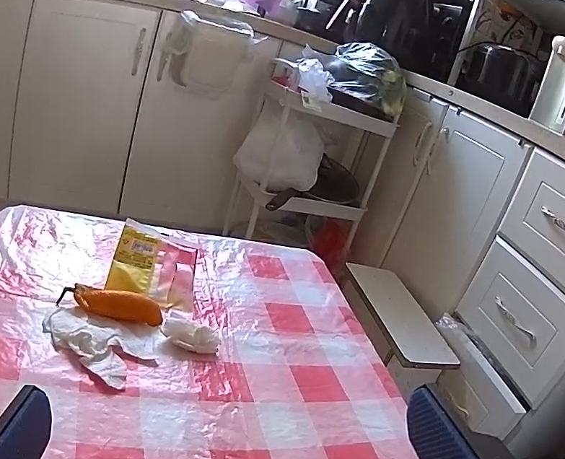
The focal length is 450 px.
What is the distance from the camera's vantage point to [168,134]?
1292 mm

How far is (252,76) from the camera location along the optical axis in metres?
1.266

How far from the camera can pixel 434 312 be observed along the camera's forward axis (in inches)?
43.06

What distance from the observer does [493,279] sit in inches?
36.70

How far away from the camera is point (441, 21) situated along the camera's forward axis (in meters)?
1.366

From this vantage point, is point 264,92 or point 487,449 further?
point 264,92

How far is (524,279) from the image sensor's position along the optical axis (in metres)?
0.850

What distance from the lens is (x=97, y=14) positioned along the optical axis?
3.500 feet

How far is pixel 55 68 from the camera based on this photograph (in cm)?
109.9

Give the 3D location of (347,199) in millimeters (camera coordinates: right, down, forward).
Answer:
(199, -92, 1352)

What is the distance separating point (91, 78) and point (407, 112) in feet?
3.084

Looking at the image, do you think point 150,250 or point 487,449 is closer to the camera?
point 487,449

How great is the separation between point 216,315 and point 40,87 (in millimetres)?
1003

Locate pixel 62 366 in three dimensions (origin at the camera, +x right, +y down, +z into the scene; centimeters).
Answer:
(-19.9, 12.4, 35.5)

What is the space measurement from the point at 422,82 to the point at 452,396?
87.2 centimetres

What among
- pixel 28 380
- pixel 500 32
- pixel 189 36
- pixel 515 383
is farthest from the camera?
pixel 500 32

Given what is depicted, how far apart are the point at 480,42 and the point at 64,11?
1.311 m
